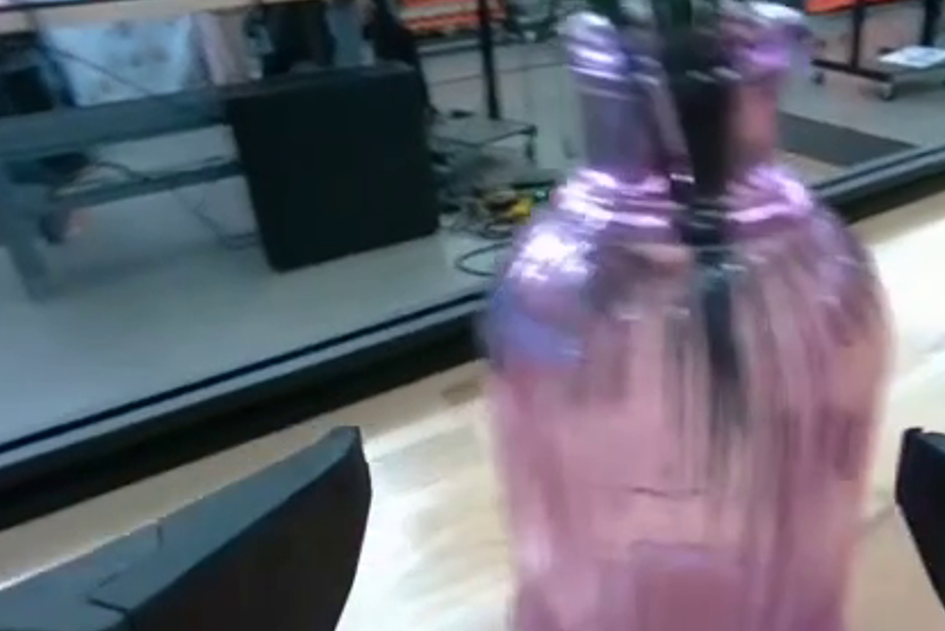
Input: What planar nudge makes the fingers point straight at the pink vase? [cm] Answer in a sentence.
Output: The lateral and vertical move bringing the gripper in line with the pink vase is 0.4cm to the right and 1.9cm up.
